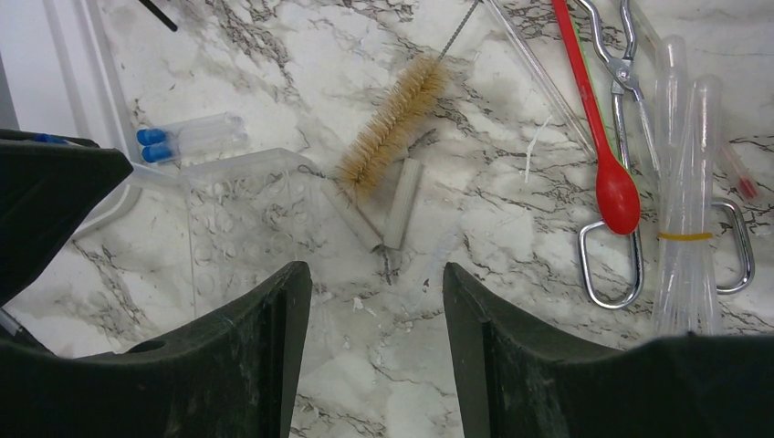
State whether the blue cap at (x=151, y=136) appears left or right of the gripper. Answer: left
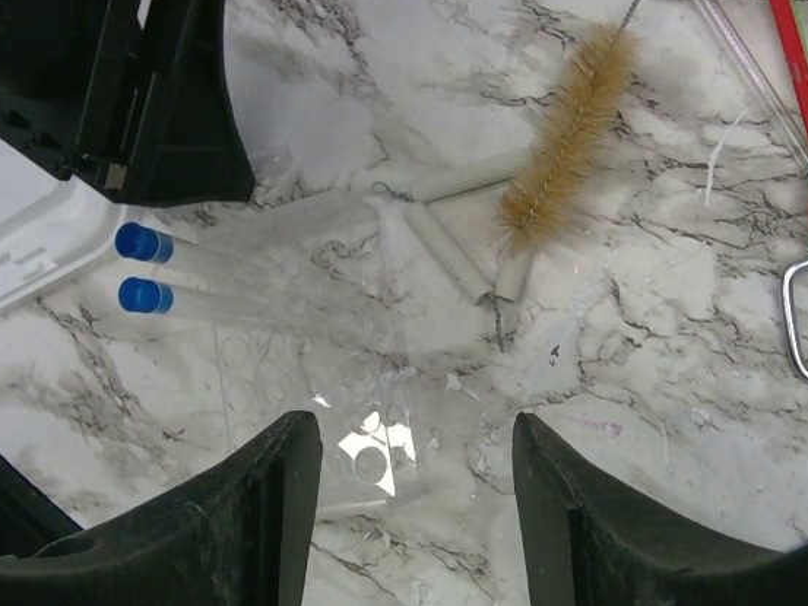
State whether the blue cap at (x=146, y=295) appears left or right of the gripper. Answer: left
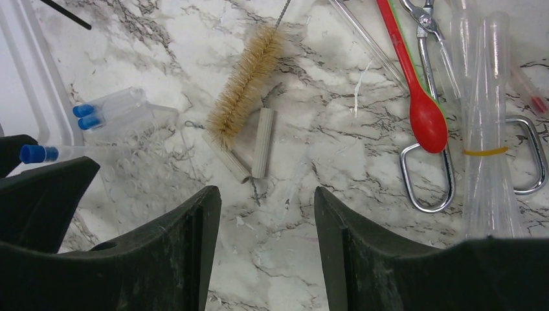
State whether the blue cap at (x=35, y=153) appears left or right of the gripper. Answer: left
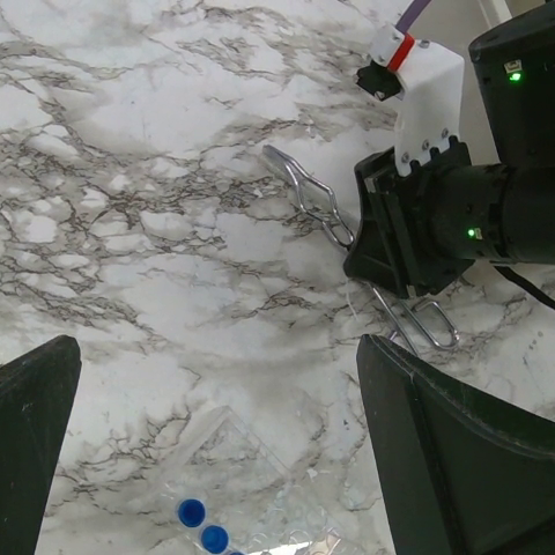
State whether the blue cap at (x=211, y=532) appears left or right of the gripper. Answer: left
